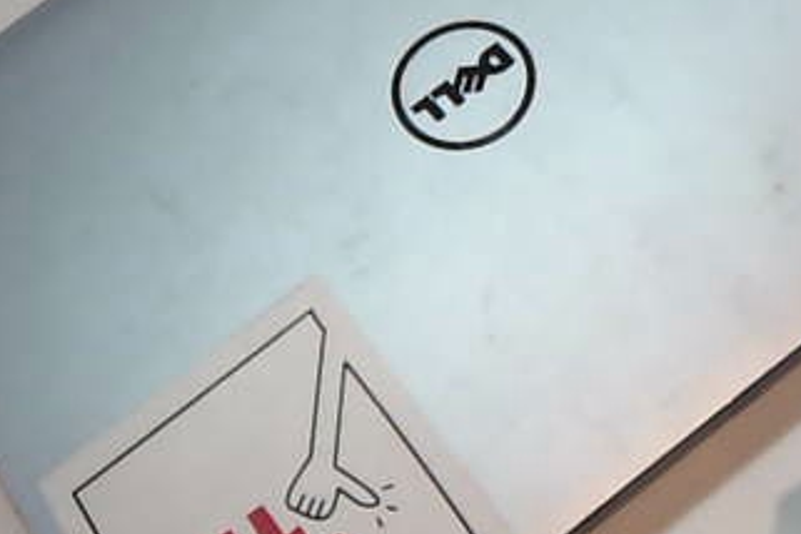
If I'm looking through this camera, how far away is the round logo at pixel (465,81)?
(1) 31.1 centimeters
(2) 16.9 centimeters
(3) 57.2 centimeters
(4) 9.2 centimeters
(1)
Looking at the round logo at pixel (465,81), how wide is it?
(1) 4.0 centimeters
(2) 24.3 centimeters
(3) 7.3 centimeters
(4) 13.3 centimeters
(1)
What depth does the camera see the laptop at pixel (375,213) at?
(1) 56.3 centimeters
(2) 195.9 centimeters
(3) 30.2 centimeters
(4) 105.0 centimeters
(3)
how far the laptop at pixel (375,213) from the round logo at pixel (465,81)
(1) 4.5 centimeters
(2) 7.8 centimeters
(3) 2.6 centimeters
(1)
